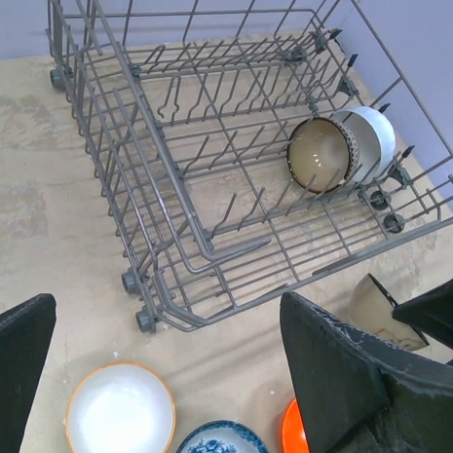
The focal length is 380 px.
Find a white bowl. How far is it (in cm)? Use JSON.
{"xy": [121, 418], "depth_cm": 42.3}
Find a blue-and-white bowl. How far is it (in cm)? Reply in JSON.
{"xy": [220, 443], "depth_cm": 44.0}
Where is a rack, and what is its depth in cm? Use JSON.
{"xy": [188, 117], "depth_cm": 60.9}
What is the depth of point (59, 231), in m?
0.499
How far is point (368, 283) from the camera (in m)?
0.498
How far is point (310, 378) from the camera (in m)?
0.113
